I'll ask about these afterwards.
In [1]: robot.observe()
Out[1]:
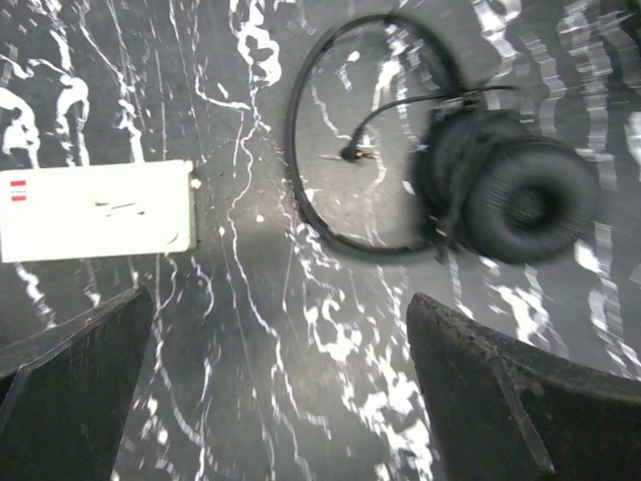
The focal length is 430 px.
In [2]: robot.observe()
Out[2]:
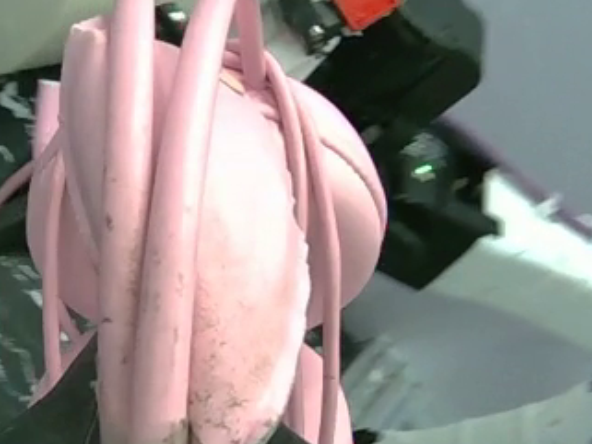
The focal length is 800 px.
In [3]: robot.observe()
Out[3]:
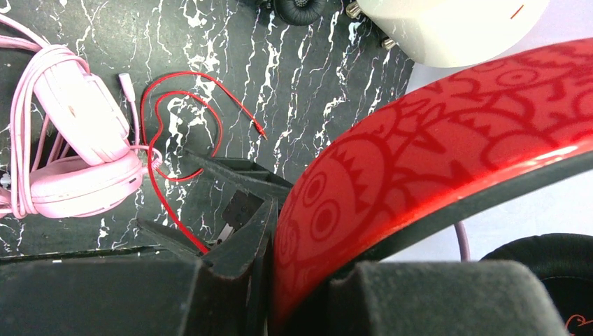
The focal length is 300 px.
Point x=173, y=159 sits 16.6 inches from the camera.
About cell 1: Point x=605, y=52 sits 12.4 inches from the camera.
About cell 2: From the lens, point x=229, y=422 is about 3.5 inches away.
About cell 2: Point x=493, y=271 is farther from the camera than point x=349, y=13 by 5.2 inches.
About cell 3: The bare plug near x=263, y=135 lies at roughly 19.8 inches from the camera.
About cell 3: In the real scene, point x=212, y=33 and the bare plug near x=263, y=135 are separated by 6.7 inches, point to point.
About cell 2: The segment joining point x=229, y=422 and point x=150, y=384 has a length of 0.4 inches.
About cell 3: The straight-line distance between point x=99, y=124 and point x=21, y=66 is 4.9 inches.
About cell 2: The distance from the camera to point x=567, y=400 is 22.2 inches.
